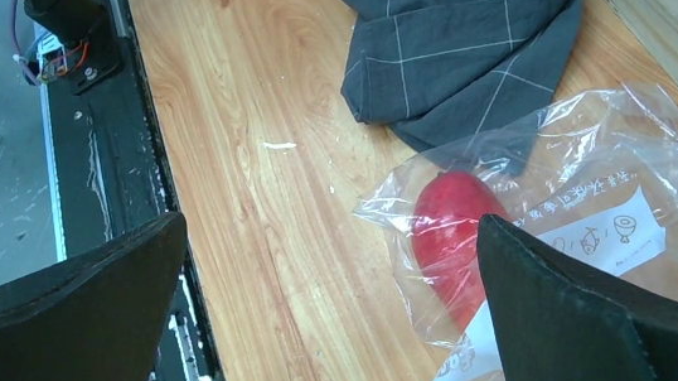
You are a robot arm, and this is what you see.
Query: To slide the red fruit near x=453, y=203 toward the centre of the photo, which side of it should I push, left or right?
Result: Right.
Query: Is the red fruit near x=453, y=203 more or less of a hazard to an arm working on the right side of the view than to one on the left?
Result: More.
